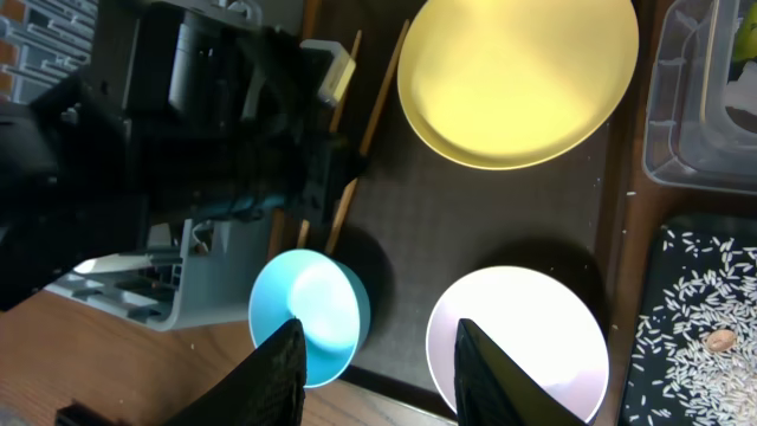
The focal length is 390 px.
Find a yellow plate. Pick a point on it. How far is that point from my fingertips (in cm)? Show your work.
Where the fingertips would meet: at (374, 352), depth ≈ 9.5 cm
Yellow plate: at (513, 78), depth ≈ 32.3 cm
Ahead = object depth - fingertip depth = 32.3 - 9.5 = 22.8 cm
Right of the fingertips ≈ 11.8 cm
Down from the fingertips ≈ -14.7 cm
Total distance = sqrt(ahead^2 + right^2 + down^2) = sqrt(22.8^2 + 11.8^2 + (-14.7)^2) = 29.6 cm
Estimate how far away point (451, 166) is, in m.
0.341
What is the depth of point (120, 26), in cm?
16.9
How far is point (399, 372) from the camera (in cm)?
34.3
